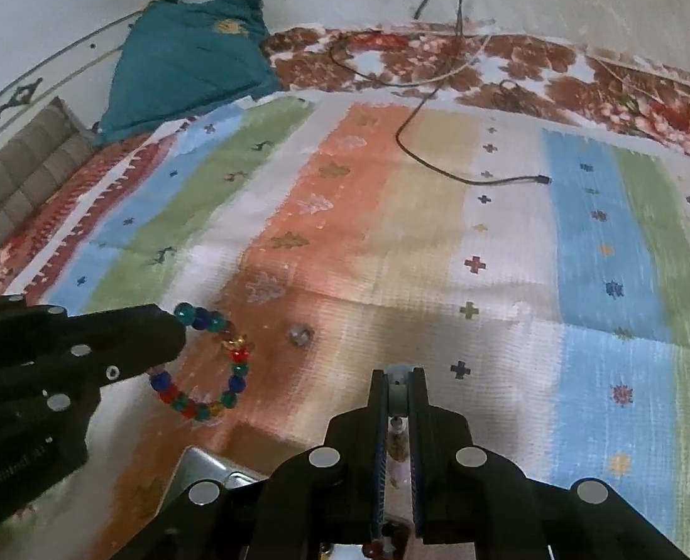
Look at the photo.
Looking at the spot at pixel x=591, y=36 and the spot at pixel x=685, y=155, the one further back is the spot at pixel x=591, y=36.
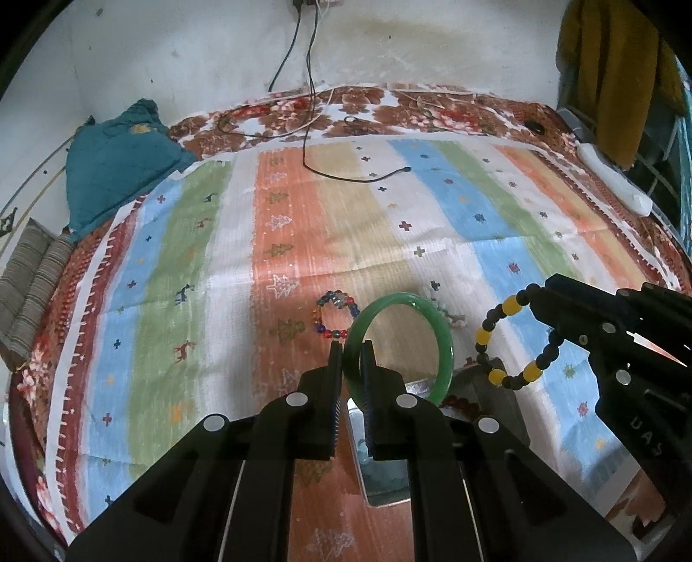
Looking at the spot at pixel x=301, y=79 and the spot at pixel x=160, y=167, the one further back is the spot at pixel x=301, y=79.
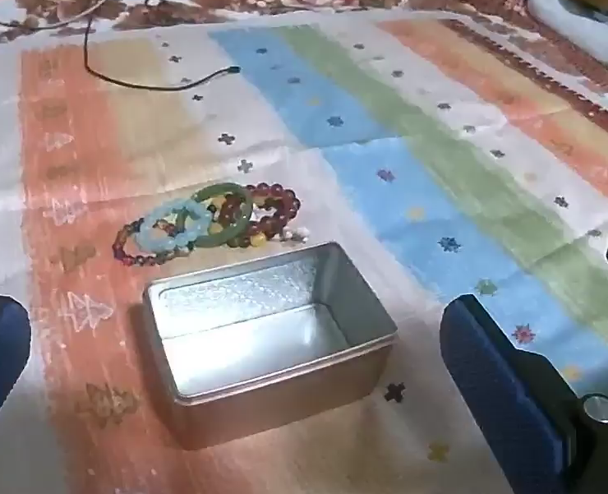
Looking at the spot at pixel x=86, y=150 and the spot at pixel x=429, y=85, the one further back is the spot at pixel x=429, y=85.
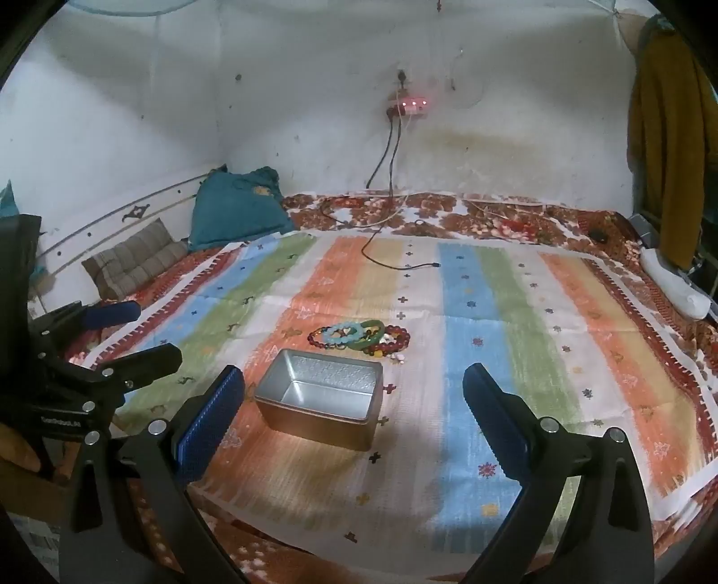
Looking at the spot at pixel x=402, y=201 and the spot at pixel x=251, y=356, the one further back is the spot at pixel x=402, y=201.
